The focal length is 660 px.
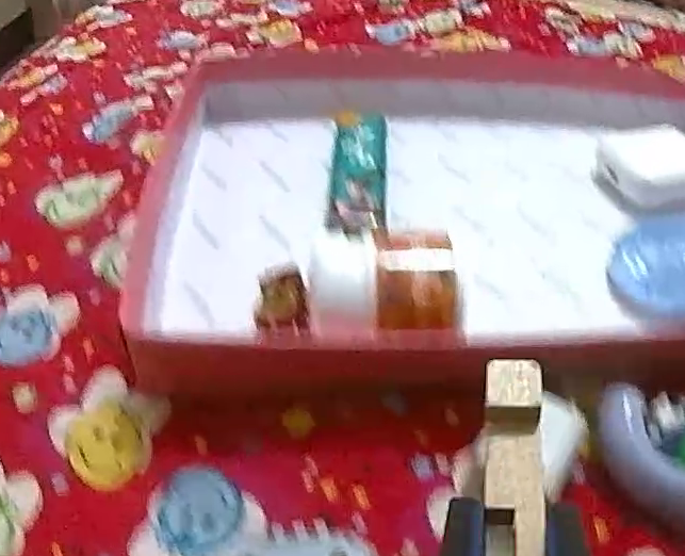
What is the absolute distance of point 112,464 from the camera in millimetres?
189

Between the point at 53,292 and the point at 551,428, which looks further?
the point at 53,292

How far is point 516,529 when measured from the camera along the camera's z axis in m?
0.111

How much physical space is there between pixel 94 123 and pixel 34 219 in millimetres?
89

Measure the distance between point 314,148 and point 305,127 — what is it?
2.0 centimetres

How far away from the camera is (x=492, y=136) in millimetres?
309

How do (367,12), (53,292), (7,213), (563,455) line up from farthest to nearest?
1. (367,12)
2. (7,213)
3. (53,292)
4. (563,455)

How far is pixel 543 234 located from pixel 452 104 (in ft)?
0.318

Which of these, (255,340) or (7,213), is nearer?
(255,340)

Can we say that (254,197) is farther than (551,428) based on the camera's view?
Yes

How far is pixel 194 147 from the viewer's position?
0.295 m

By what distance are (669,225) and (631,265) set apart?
0.032m

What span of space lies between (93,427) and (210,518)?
0.052 metres

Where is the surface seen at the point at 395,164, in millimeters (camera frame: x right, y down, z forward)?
(23, -51, 290)

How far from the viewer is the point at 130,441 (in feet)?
0.638

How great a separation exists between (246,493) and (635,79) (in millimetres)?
278

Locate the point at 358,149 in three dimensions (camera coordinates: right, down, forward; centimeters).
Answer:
(0.6, -5.5, 27.9)

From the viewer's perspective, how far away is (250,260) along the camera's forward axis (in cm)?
24.6

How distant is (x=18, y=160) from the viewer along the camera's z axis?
0.308m

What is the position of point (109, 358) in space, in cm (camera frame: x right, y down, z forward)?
(-8.2, 2.5, 21.5)

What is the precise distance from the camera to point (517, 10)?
503 millimetres

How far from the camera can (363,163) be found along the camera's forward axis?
0.891 feet

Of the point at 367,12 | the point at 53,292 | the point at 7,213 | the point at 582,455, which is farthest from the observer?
the point at 367,12
